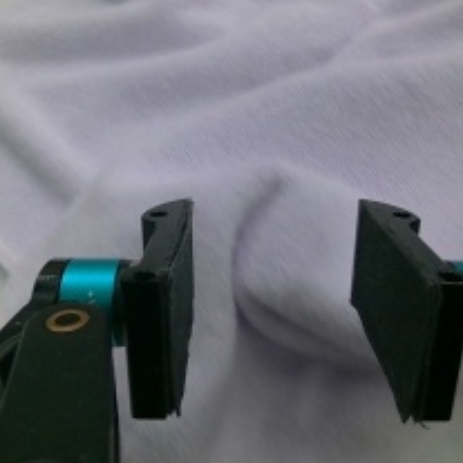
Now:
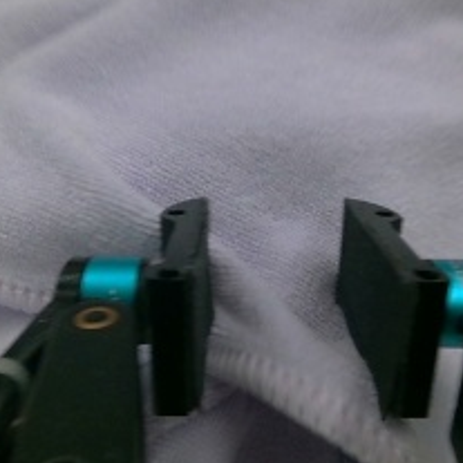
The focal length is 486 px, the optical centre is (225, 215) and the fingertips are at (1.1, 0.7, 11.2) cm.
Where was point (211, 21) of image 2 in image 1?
[264, 84]
